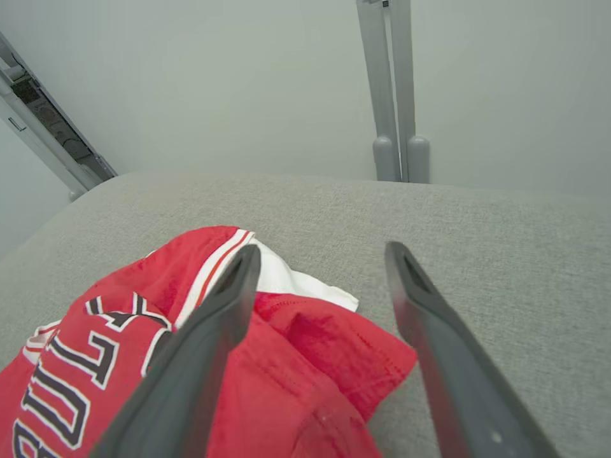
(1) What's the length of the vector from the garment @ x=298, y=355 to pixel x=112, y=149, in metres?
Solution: 1.174 metres
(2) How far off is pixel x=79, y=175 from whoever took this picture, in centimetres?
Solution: 104.9 centimetres
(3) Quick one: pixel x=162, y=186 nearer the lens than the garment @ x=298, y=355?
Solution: No
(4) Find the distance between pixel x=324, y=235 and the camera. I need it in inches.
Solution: 11.4 inches
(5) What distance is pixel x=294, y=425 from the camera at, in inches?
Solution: 4.9 inches
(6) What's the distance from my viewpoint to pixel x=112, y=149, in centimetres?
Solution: 106.3 centimetres
